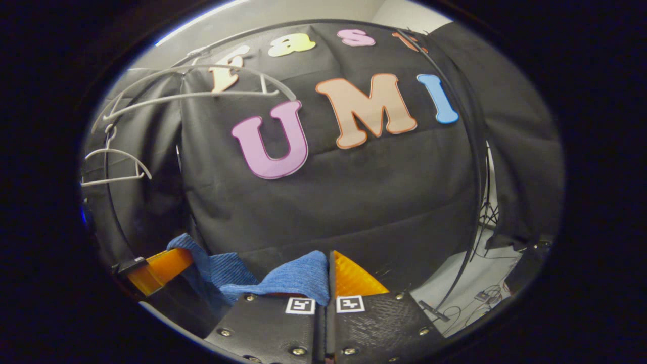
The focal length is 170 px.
Does pixel [294, 143] lie beyond 30 inches of the camera? Answer in JSON. -> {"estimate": false}
Estimate the distance from the camera to pixel [457, 229]. In inches, please. Answer in JSON. -> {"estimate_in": 24.8}
Please report the distance between the lens and pixel [404, 224]. In inches, please. Answer in JSON. -> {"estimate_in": 23.6}
